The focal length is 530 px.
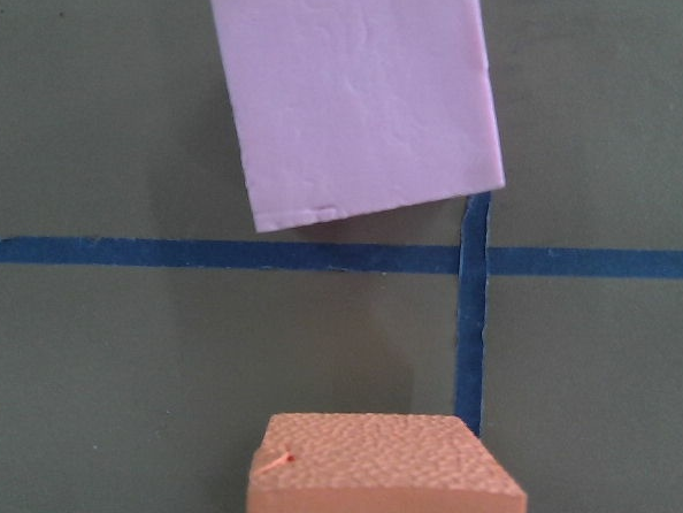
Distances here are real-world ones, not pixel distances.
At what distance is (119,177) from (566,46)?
6.16 inches

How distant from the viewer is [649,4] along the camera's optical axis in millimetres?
176

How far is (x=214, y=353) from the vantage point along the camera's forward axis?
187 mm

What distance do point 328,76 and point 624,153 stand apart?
0.378 ft

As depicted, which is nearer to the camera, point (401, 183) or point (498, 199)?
point (401, 183)

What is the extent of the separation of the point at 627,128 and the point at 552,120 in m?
0.025

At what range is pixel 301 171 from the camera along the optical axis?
0.123m

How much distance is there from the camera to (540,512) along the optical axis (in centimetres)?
19.2

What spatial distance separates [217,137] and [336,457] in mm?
112

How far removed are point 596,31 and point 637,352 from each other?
11.0 cm

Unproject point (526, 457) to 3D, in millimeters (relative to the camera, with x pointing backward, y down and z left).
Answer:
(-190, 71, -65)

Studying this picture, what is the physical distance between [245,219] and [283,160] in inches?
2.50

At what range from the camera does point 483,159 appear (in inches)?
4.82

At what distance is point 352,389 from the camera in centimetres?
18.8

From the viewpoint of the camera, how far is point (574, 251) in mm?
184

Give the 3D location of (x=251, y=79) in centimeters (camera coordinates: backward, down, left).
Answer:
(-12.2, -4.0, 2.1)

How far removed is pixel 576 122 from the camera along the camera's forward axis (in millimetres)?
180

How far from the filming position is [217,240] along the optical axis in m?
0.183

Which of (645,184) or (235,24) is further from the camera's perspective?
(645,184)

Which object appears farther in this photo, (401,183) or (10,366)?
(10,366)

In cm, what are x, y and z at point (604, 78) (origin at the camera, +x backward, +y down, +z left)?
(-17.9, -5.9, -8.7)
